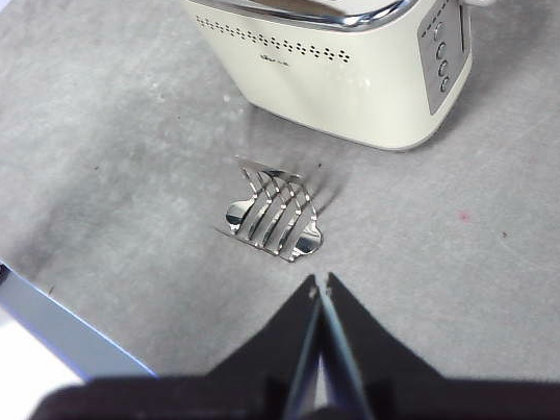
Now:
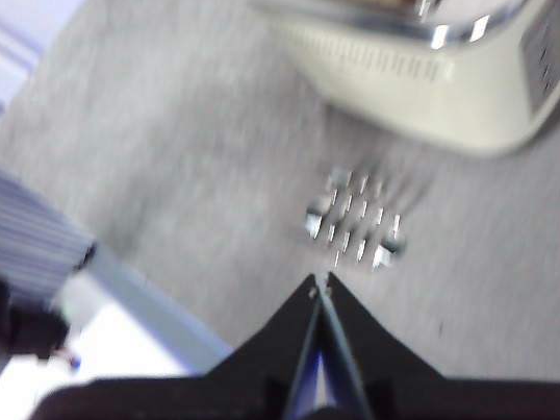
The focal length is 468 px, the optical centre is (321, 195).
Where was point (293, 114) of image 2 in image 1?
[215, 120]
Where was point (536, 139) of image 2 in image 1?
[436, 137]
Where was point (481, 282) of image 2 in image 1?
[391, 269]
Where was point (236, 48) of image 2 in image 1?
[161, 59]
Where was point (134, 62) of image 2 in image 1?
[52, 71]
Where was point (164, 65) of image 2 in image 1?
[85, 74]
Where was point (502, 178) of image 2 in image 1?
[409, 175]
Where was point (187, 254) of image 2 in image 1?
[99, 259]
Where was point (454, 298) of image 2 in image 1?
[366, 285]
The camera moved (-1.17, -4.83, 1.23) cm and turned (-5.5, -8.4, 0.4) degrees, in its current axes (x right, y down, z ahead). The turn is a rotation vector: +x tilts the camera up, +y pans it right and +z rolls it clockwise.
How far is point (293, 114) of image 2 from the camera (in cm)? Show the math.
In image 1: (215, 120)
Lens distortion: small
Corrected for the turn = (215, 120) rotated by (5.5, 8.4, -0.4) degrees = (283, 76)
Shift in y = 76 − 114 = -38 px
Pixels from centre = 76 − 195 = -119 px
Depth = (focal length × move down − pixels from centre × move ahead) ÷ shift = (468 × (-4.83) − (-119) × 1.23) ÷ (-38) = (-2260.44 − (-146.37)) ÷ (-38) = -2114.07 ÷ (-38) = 55.6 cm
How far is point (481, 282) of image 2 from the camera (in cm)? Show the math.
In image 1: (391, 269)
Lens distortion: small
Corrected for the turn = (391, 269) rotated by (5.5, 8.4, -0.4) degrees = (463, 224)
Shift in y = 224 − 282 = -58 px
Pixels from centre = 224 − 195 = 29 px
Depth = (focal length × move down − pixels from centre × move ahead) ÷ shift = (468 × (-4.83) − 29 × 1.23) ÷ (-58) = (-2260.44 − 35.67) ÷ (-58) = -2296.11 ÷ (-58) = 39.6 cm
